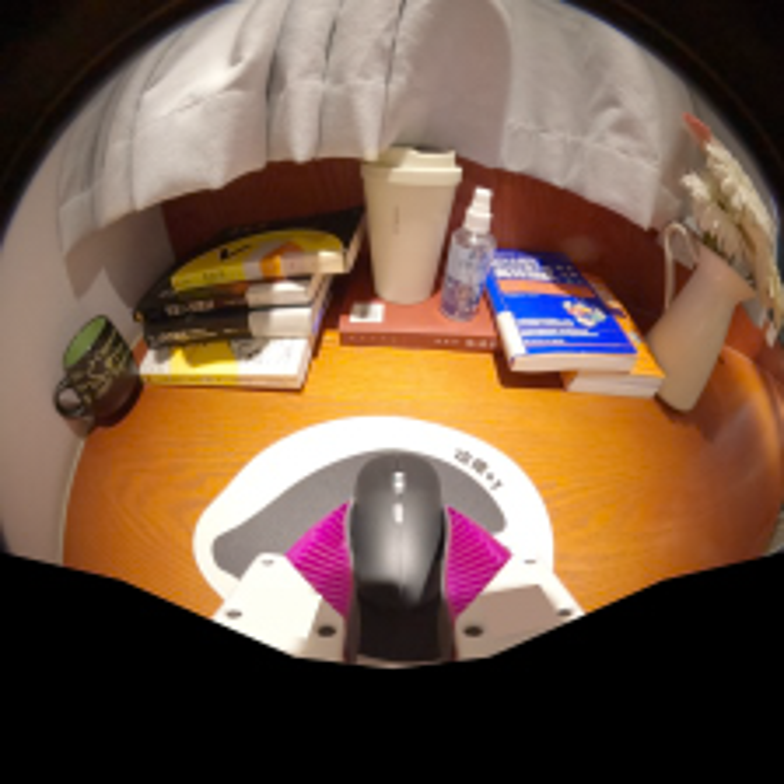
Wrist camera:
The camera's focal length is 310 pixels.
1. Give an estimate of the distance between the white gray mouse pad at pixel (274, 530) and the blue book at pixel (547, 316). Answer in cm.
approx. 30.9 cm
